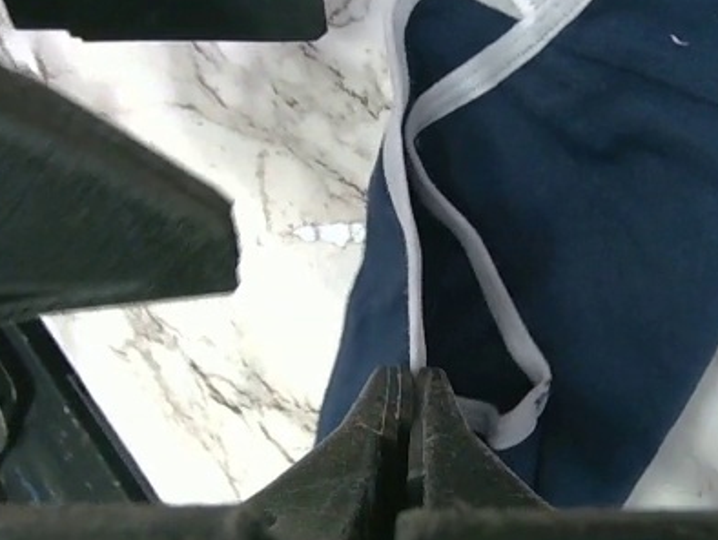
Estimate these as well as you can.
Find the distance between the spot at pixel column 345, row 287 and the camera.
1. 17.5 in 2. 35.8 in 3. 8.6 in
3
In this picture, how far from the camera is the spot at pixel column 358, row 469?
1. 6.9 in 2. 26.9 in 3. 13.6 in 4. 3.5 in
4
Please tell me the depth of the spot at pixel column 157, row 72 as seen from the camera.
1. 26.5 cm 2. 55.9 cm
1
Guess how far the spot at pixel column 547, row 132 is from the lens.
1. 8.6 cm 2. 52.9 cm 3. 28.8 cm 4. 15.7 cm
4
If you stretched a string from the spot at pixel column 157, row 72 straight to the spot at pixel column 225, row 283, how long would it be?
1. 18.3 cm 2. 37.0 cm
1
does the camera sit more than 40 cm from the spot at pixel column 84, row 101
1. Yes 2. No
2
